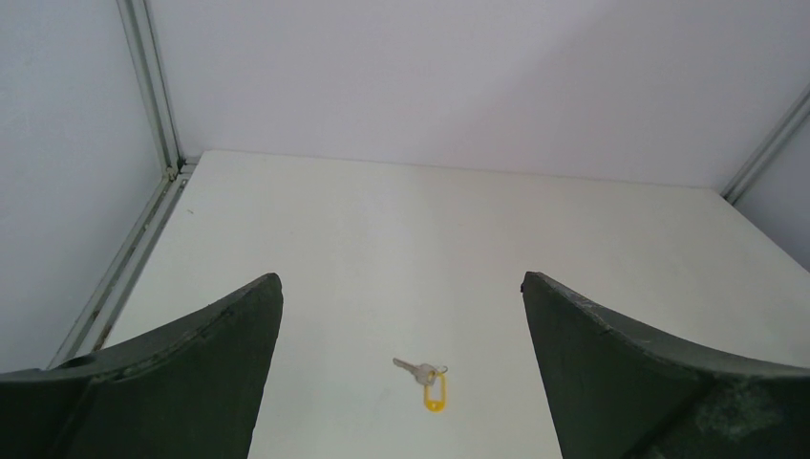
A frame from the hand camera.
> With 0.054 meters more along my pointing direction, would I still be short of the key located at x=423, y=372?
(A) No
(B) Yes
B
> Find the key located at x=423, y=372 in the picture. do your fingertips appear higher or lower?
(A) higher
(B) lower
A
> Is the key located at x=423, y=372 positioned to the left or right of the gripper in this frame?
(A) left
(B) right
B
